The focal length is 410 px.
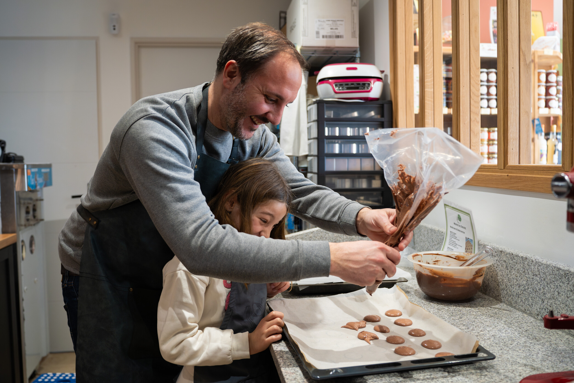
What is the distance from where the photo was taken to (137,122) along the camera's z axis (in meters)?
0.87

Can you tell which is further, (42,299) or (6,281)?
(42,299)

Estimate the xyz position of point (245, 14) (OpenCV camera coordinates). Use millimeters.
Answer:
(-334, -1430, 3324)

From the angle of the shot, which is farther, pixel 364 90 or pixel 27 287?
pixel 27 287

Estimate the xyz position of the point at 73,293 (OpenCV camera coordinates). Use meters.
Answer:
(-0.62, 0.30, 1.19)

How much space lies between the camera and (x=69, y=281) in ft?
3.91

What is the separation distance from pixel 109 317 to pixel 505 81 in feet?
4.42

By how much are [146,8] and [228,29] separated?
0.65 meters

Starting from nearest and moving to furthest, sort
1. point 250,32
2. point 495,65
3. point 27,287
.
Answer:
1. point 250,32
2. point 495,65
3. point 27,287

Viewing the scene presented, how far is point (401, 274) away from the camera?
137 cm

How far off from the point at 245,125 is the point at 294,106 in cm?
148

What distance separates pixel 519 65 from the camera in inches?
51.1

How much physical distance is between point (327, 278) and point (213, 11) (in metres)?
2.73

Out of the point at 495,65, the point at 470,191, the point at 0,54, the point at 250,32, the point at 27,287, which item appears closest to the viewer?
the point at 250,32

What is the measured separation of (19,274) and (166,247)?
1854 mm

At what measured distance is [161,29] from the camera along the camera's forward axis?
3264 millimetres

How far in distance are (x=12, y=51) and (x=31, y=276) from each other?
5.75 ft

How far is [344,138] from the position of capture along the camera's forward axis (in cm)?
216

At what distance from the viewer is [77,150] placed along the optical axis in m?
3.23

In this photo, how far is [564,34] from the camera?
3.45 feet

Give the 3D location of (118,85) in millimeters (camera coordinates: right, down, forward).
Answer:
(-1321, -833, 3215)

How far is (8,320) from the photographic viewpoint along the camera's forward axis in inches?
89.8

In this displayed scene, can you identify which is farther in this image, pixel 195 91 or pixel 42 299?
pixel 42 299
